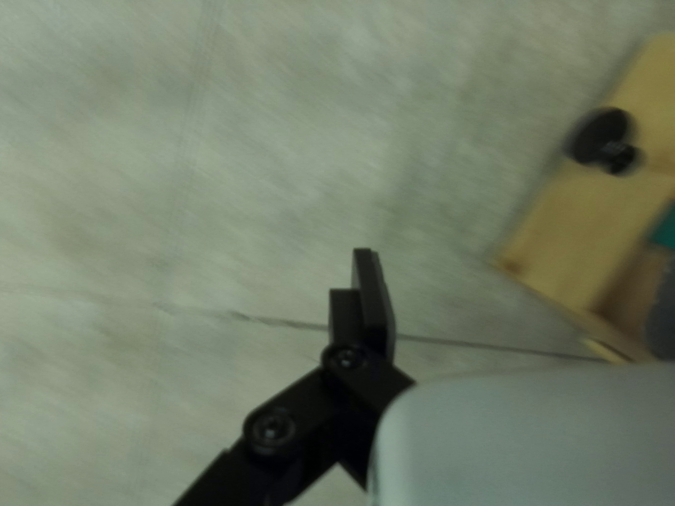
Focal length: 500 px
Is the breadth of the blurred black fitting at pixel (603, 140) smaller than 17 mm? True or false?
False
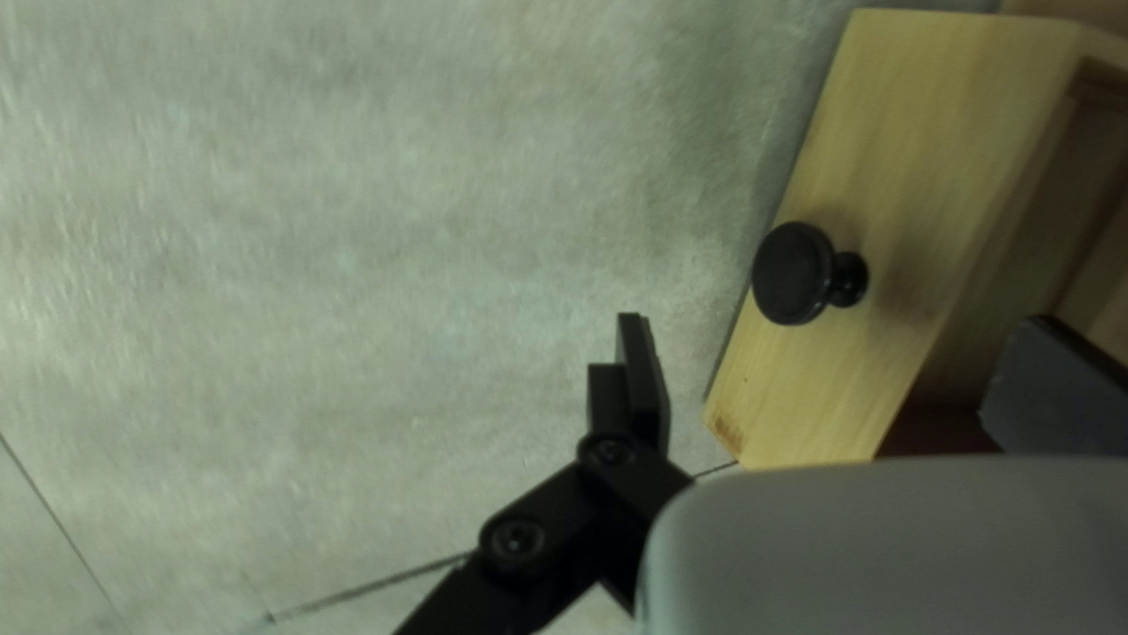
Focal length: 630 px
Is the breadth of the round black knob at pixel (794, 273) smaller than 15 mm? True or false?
False
